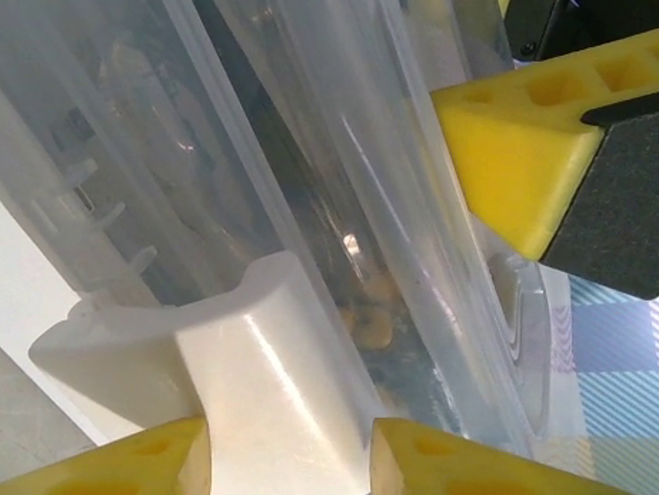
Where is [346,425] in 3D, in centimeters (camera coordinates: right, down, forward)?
(0.3, 2.9, 9.2)

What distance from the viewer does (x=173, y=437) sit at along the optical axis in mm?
80

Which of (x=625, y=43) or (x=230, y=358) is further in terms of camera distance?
(x=625, y=43)

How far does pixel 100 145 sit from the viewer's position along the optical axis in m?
0.090

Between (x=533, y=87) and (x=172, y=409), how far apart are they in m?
0.092

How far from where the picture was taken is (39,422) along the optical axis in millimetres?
158

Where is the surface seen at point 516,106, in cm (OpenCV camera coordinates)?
(3.6, -2.7, 11.0)

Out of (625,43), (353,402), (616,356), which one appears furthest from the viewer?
(616,356)

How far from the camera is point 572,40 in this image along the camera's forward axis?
223 mm

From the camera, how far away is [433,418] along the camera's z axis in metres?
0.125

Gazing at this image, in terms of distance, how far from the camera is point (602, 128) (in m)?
0.101

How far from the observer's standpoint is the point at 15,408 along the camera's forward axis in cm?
15.2

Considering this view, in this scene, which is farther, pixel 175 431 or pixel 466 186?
pixel 466 186

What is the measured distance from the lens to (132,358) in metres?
0.087

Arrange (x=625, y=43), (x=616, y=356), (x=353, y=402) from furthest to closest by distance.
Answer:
(x=616, y=356)
(x=625, y=43)
(x=353, y=402)

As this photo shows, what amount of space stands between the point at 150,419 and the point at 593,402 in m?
0.744

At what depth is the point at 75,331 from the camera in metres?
0.095

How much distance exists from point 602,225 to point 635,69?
0.100 ft

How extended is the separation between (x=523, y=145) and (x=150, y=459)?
0.276 feet

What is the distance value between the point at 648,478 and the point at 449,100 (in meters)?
0.775

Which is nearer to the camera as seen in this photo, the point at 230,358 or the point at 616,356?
the point at 230,358

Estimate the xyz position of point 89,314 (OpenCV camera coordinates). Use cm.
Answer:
(-4.3, 1.2, 9.7)

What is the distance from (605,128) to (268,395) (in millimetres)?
74
